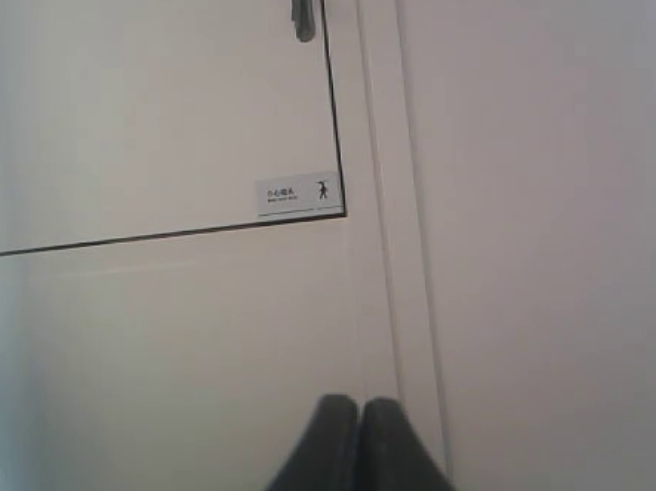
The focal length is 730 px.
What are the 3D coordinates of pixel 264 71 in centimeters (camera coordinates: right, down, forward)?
(-9.8, -27.0, 114.0)

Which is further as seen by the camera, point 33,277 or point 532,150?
point 33,277

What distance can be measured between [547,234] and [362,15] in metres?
0.411

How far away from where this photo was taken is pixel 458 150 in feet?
3.363

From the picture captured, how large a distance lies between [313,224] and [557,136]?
380 millimetres

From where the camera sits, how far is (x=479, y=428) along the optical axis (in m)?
1.042

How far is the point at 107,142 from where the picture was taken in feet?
4.076

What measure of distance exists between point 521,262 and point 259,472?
1.777 ft

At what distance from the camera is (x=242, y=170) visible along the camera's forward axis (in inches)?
45.84

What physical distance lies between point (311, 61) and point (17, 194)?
0.585 metres

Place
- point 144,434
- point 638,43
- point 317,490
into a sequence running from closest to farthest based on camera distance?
point 317,490, point 638,43, point 144,434

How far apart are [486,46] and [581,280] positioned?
1.133ft

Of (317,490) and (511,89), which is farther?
(511,89)

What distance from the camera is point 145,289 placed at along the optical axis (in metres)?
1.234

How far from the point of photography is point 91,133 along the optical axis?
49.28 inches

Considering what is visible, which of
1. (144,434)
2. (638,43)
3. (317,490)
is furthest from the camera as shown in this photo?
(144,434)

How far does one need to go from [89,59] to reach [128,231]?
0.292 meters

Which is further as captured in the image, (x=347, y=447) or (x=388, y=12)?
(x=388, y=12)

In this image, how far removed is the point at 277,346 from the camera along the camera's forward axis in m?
1.154

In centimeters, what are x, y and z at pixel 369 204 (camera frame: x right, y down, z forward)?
(6.2, -6.1, 108.2)

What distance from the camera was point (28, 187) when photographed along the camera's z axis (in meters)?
1.299

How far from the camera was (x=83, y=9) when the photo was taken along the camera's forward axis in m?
1.234

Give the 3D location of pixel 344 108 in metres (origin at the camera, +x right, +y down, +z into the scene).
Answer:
(0.024, -0.203, 1.082)
